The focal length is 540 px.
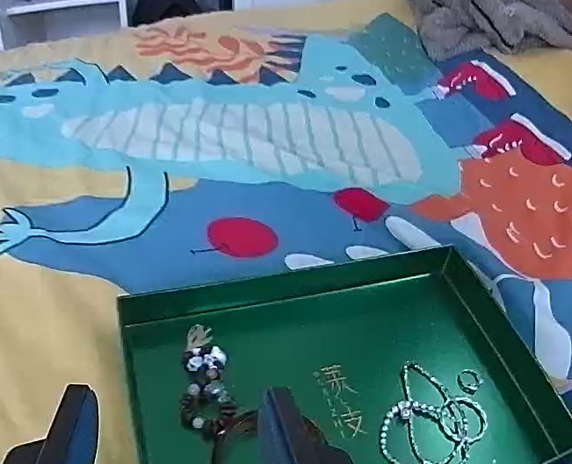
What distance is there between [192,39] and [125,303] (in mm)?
753

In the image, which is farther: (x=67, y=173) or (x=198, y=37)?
(x=198, y=37)

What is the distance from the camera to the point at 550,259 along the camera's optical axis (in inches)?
19.48

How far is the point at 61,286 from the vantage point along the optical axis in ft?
1.427

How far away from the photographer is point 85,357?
382 mm

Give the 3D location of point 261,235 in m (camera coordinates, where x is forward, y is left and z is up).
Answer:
(0.515, 0.023, -0.003)

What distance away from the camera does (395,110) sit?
0.770 metres

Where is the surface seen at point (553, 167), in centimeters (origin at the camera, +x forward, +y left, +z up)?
(58.4, -32.0, 7.8)

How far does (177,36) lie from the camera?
1.028 m

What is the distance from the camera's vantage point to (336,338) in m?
0.424

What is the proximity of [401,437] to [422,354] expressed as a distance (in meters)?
0.080

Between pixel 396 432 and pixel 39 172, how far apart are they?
479 millimetres

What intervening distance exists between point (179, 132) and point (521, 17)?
0.567 m

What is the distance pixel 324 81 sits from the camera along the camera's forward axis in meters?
0.843

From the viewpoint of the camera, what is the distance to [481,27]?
809mm

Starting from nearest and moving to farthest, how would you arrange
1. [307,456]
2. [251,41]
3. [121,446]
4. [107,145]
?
[307,456] → [121,446] → [107,145] → [251,41]

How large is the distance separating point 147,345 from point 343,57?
0.705 metres

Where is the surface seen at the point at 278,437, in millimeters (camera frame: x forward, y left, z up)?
(100, 0, -40)

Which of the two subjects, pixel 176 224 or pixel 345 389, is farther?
pixel 176 224

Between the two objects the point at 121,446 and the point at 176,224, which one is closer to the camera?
the point at 121,446

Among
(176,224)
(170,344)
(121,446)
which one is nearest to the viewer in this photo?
(121,446)

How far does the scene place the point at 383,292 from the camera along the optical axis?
0.469 m

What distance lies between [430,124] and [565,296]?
0.354m
